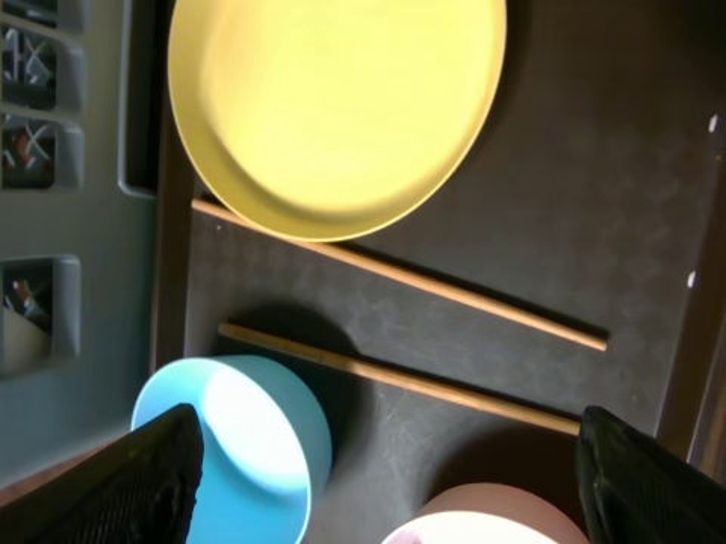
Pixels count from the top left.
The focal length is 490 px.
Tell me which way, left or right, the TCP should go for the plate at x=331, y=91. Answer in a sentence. For alignment with the plate at x=331, y=91, the direction of travel is left.
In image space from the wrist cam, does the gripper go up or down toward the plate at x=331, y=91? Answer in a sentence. To aim directly at the plate at x=331, y=91, the end effector must shift, in its own camera frame, up.
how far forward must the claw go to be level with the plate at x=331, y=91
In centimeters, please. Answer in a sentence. The along-axis distance from the fingertips to the plate at x=331, y=91 works out to 20.1 cm.
